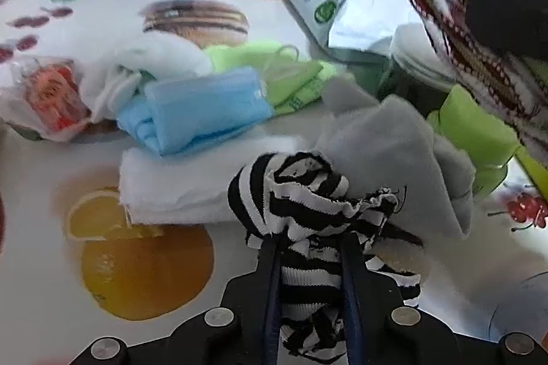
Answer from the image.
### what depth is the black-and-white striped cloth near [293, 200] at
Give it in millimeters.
The black-and-white striped cloth near [293, 200] sits about 122 mm away.

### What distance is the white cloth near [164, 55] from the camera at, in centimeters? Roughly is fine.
The white cloth near [164, 55] sits about 19 cm away.

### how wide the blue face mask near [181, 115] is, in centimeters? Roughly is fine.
I'd estimate 3 cm.

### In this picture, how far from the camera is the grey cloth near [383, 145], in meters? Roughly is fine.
About 0.16 m.

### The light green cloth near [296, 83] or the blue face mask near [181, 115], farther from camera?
The farther one is the light green cloth.

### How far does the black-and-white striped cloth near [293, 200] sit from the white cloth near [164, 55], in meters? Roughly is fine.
Estimated: 0.13 m.

